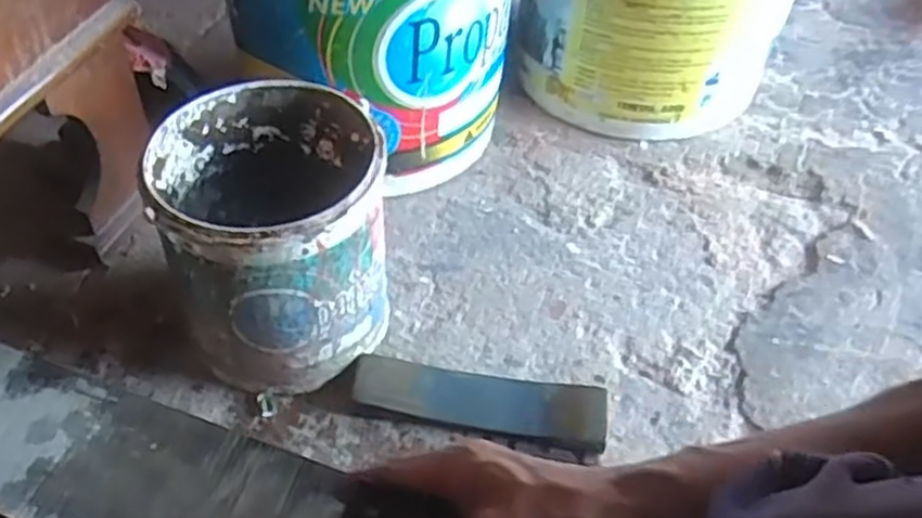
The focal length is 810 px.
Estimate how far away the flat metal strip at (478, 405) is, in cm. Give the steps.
Edges: (350, 386), (607, 423)
True size: about 20.9 cm
Apparent size = sqrt((607 - 350)^2 + (423 - 386)^2) = 260 px
Depth = focal length * true size / apparent size = 810 * 20.9 / 260 = 65.1 cm
